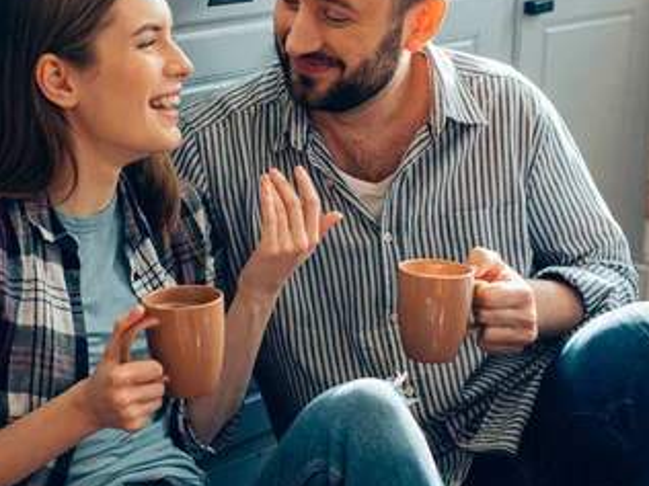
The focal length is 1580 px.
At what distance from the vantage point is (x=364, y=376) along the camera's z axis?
71.6 inches

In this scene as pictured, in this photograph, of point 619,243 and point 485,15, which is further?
point 485,15

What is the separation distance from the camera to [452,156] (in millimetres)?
1811

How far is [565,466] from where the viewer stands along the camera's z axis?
1709 millimetres

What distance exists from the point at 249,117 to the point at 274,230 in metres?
0.26

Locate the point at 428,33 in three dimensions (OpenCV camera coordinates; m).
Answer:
(0.12, -0.24, 1.79)

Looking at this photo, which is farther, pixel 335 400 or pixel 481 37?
pixel 481 37

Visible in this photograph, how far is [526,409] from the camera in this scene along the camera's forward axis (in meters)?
1.75

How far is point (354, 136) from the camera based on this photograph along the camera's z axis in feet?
5.95

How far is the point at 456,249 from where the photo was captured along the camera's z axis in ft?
6.00

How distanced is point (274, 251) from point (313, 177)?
23 centimetres

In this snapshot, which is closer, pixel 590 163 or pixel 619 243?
pixel 619 243

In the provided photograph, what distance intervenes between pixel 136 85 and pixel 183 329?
0.27 metres

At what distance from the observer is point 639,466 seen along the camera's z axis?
1.66 m

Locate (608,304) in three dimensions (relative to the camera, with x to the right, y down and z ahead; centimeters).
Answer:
(33, 7, 180)

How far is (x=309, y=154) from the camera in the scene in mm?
1763

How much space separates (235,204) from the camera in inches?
70.1

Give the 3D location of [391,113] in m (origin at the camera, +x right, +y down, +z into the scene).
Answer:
(0.08, -0.15, 1.82)

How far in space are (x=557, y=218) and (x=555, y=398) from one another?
26 cm

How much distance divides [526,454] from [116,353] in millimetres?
557

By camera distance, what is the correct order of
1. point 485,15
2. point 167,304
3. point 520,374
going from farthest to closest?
point 485,15 > point 520,374 > point 167,304

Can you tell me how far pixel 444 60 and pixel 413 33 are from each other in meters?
0.08

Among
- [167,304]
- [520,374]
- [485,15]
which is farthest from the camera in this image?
[485,15]
